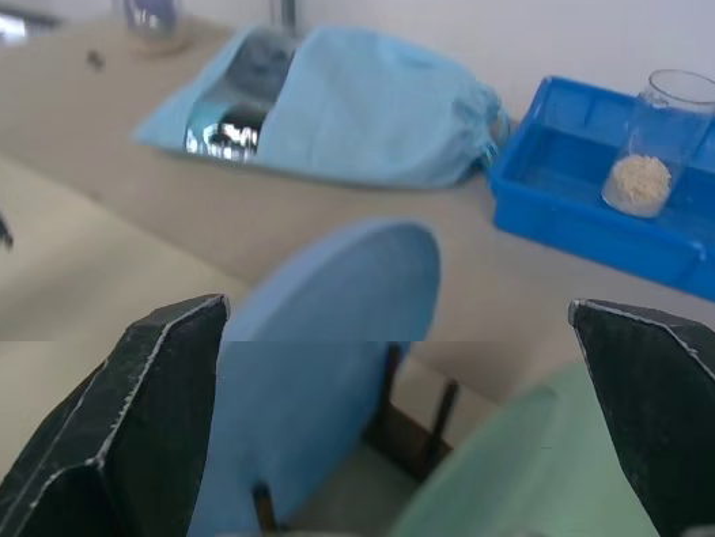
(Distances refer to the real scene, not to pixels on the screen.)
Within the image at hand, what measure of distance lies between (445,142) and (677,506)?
0.497 m

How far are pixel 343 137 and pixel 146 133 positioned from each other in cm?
20.9

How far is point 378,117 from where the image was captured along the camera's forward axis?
1.869 feet

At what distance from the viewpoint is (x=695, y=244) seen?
0.418 metres

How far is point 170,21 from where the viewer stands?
74.0cm

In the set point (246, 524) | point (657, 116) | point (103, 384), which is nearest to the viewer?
point (103, 384)

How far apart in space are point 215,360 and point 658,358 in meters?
0.070

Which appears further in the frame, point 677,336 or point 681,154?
point 681,154

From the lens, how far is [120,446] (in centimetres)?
6.0

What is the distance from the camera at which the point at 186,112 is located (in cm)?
56.3

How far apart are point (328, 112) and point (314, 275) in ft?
1.381

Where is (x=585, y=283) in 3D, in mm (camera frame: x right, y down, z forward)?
(197, 13, 465)

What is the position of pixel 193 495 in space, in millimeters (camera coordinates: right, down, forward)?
(-24, 33, 79)

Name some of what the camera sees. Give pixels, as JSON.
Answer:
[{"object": "blue plate", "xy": [328, 348]}]

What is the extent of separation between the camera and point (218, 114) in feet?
1.847

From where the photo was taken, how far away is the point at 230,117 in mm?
562

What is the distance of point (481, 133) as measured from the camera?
558 millimetres

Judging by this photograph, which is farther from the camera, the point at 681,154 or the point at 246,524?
the point at 681,154
